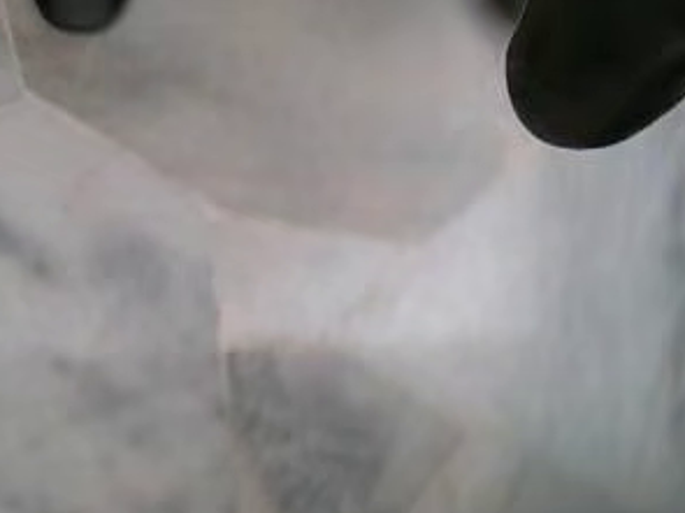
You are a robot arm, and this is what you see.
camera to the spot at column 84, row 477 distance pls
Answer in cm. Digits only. 63.9
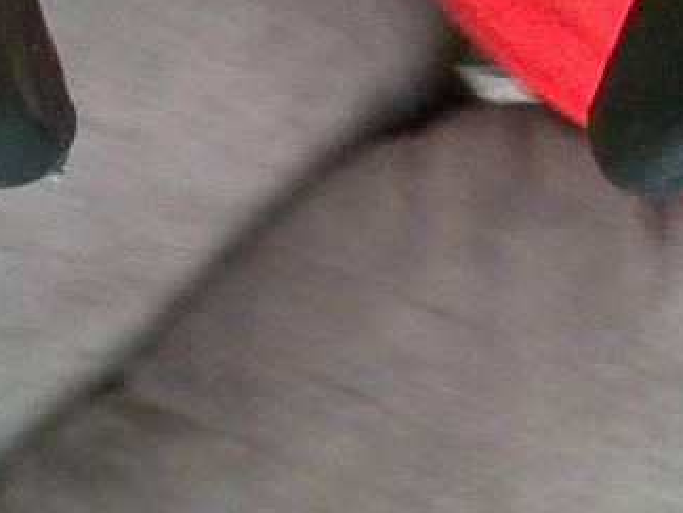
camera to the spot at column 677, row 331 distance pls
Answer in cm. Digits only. 20.1
